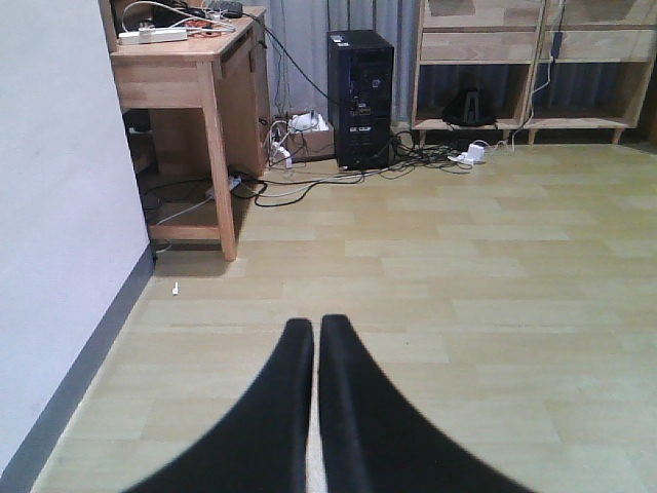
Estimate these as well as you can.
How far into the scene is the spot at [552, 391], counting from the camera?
roughly 1.29 m
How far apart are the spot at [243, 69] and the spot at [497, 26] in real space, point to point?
roughly 1.28 m
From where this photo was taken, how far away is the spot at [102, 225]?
roughly 1.42 m
